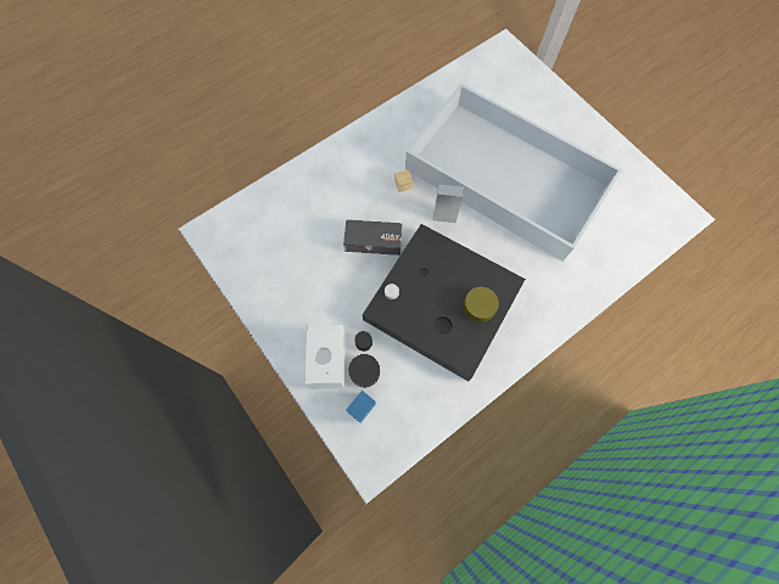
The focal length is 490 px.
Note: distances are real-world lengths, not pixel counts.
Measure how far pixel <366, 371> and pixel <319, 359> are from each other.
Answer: About 78 mm.
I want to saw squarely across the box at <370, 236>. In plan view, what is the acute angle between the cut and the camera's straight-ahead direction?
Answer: About 4 deg.
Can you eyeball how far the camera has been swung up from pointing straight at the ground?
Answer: About 20 deg.
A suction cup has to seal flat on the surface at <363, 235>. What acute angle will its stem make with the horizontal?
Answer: About 90 deg.
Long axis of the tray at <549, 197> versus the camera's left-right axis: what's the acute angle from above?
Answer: About 34 deg.
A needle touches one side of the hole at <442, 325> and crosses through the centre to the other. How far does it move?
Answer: About 30 mm.
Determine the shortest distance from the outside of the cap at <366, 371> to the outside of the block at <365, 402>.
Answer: About 9 mm.
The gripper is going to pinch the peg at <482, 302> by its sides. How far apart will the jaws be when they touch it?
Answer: About 54 mm.
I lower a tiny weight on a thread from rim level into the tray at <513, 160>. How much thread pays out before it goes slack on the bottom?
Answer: About 51 mm.
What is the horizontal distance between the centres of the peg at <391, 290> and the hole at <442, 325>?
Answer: About 101 mm.
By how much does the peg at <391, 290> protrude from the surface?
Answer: About 11 mm.
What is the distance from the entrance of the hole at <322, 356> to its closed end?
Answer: About 13 mm.
